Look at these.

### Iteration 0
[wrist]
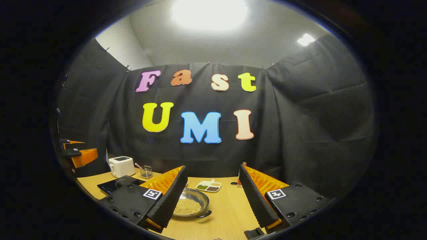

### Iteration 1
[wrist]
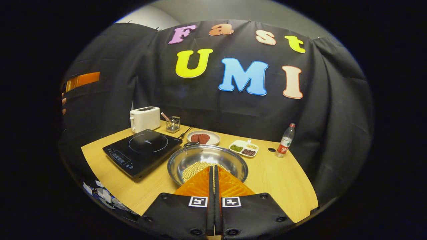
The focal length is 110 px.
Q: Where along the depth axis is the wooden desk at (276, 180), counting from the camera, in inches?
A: 13.3 inches
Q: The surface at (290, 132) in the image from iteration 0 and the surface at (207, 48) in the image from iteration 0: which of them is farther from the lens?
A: the surface at (207, 48) in the image from iteration 0
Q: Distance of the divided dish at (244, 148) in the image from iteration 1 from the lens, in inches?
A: 23.4 inches
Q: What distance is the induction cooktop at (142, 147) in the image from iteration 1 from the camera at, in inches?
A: 15.2 inches
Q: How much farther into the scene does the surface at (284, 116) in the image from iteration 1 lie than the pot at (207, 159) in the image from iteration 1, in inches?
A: 9.8 inches
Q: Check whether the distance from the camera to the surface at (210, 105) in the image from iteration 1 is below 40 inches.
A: yes
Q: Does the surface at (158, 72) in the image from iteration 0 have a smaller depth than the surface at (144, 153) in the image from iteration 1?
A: no
